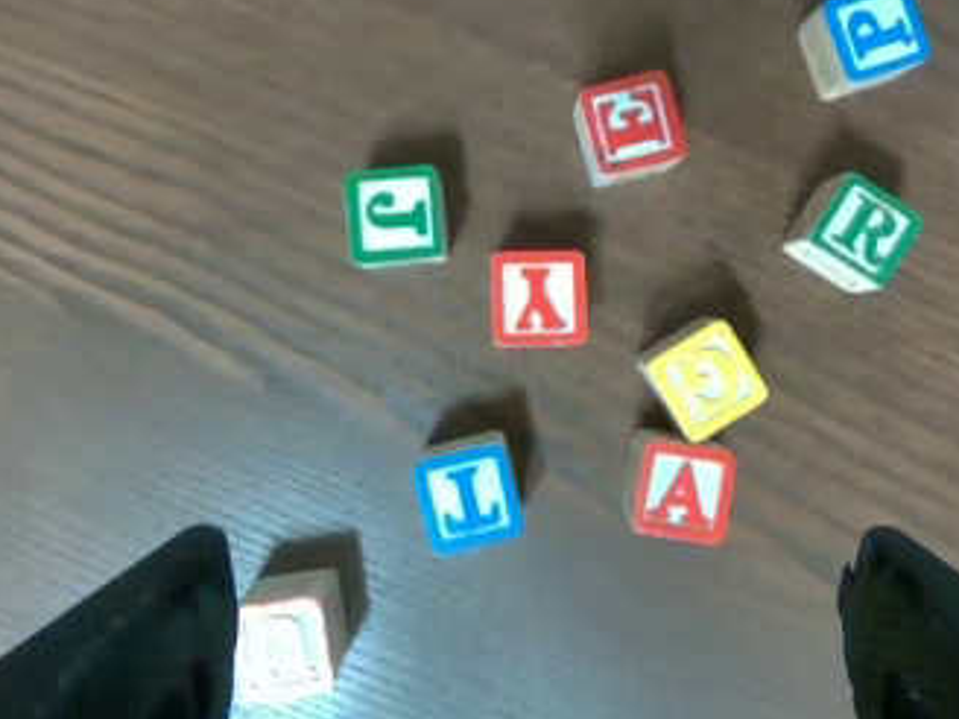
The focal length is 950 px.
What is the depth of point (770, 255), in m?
0.340
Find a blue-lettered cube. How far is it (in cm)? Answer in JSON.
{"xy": [463, 469], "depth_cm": 30.2}
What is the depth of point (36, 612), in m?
0.326
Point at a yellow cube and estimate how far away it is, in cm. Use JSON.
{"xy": [697, 366], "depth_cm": 30.7}
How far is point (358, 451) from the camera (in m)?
0.332
